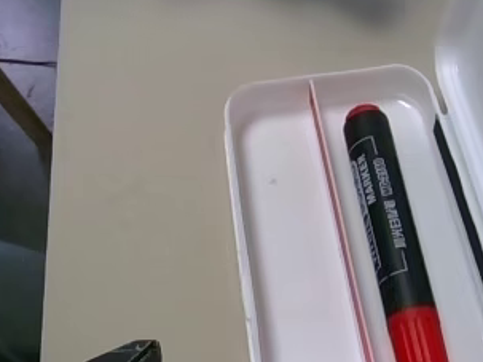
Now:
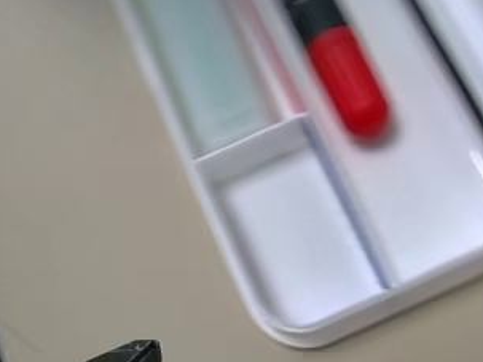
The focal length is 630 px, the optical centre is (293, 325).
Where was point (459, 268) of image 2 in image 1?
out of view
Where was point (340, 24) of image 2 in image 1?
[423, 304]
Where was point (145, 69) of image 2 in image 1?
[241, 285]
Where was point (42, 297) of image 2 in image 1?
out of view
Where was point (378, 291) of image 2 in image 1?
out of view
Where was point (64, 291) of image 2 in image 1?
out of view
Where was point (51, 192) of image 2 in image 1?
out of view
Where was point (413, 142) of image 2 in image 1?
out of view
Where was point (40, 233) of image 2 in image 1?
out of view
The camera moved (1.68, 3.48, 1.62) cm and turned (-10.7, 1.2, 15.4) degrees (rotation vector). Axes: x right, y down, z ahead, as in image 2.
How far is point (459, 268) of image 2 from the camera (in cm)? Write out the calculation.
In image 1: out of view, so can't triangulate
Depth ≈ 17.3 cm
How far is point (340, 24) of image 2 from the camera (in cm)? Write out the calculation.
In image 1: (423, 304)
Lens distortion: small
Without the rotation = (423, 304) rotated by (10.7, -1.2, -15.4) degrees = (386, 153)
Shift in y = 153 − 24 = 129 px
Pixels from centre = 153 − 325 = -172 px
Depth = (focal length × move down − pixels from centre × move ahead) ÷ shift = (630 × 3.48 − (-172) × 1.62) ÷ 129 = (2192.4 − (-278.64)) ÷ 129 = 2471.04 ÷ 129 = 19.2 cm
